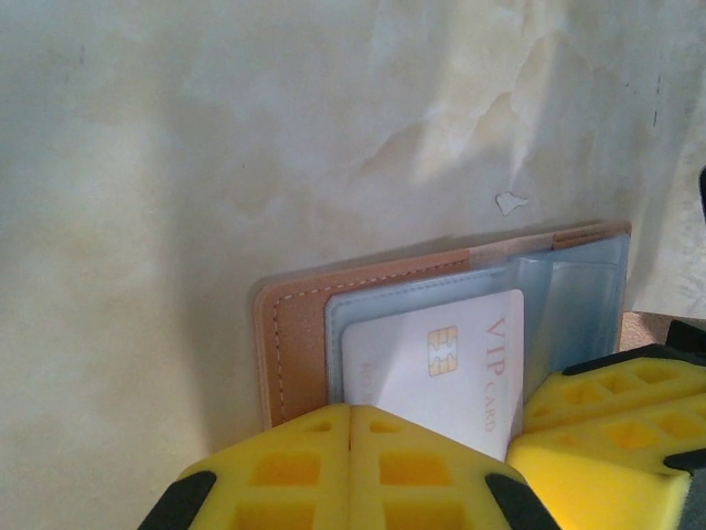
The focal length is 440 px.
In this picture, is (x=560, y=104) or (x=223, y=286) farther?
(x=560, y=104)

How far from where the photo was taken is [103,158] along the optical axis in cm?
6.4

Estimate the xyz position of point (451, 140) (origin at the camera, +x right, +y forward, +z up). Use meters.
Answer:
(0.027, 0.110, 0.032)

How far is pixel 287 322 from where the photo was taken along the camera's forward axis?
3.35 inches

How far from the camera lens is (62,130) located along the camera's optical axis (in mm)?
61

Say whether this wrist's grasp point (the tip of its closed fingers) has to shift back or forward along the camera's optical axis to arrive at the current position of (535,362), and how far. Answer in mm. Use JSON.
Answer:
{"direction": "forward", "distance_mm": 43}

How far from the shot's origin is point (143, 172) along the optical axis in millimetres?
68

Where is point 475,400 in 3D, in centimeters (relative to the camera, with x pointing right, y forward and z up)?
(3.4, 11.2, -3.4)

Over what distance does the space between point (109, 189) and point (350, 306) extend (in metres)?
0.049

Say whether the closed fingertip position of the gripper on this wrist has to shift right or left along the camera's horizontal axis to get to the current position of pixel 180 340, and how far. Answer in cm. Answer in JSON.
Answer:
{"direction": "left", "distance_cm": 2.9}

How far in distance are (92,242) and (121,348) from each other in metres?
0.017

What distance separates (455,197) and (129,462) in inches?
3.64

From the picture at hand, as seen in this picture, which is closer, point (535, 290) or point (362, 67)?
point (362, 67)

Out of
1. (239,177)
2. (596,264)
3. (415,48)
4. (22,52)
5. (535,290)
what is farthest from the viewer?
(596,264)

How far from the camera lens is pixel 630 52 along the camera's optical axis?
164mm

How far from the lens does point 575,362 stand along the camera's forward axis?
0.153 metres

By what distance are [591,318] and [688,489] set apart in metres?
0.070

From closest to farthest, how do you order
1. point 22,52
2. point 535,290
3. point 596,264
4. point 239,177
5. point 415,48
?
point 22,52, point 239,177, point 415,48, point 535,290, point 596,264

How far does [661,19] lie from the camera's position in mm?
177

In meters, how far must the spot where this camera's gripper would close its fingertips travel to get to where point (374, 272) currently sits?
0.034

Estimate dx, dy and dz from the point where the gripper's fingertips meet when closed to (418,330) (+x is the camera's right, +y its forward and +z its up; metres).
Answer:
(0.016, 0.007, 0.020)

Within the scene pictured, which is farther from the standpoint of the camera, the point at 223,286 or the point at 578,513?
the point at 578,513

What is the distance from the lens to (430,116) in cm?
10.4

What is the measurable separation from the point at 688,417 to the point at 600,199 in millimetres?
86

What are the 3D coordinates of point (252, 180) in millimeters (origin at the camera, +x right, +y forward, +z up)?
(-17, 79, 16)

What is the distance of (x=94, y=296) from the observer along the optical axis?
0.066m

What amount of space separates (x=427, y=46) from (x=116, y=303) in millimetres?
86
